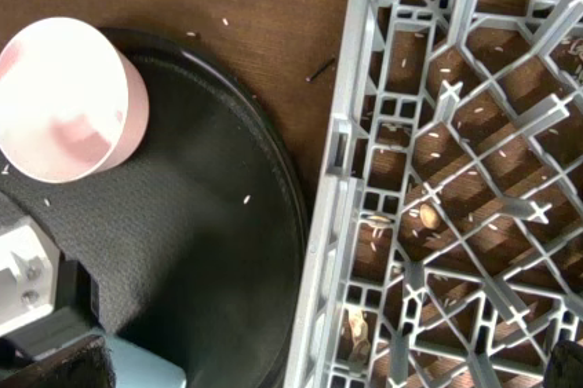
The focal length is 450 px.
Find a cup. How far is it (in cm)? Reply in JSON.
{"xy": [68, 98], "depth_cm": 36.3}
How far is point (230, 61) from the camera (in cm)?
34.9
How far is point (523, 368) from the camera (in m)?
0.298
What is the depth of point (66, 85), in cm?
35.6
